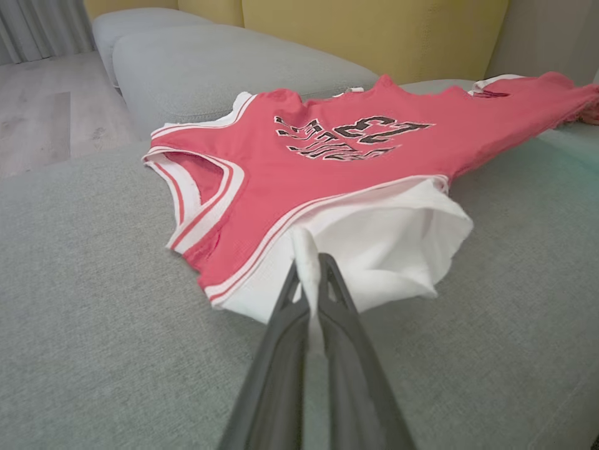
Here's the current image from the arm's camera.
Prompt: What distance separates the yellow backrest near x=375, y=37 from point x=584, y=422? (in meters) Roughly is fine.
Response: Roughly 0.89m in a straight line.

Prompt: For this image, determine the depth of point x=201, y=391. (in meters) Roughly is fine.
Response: I'd estimate 0.15m.

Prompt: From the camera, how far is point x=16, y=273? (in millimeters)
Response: Somewhere near 208mm.

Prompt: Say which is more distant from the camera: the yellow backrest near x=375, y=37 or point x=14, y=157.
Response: Point x=14, y=157 is the farther one.

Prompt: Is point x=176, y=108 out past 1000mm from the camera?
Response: no

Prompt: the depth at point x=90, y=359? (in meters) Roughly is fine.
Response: 0.16m, roughly.

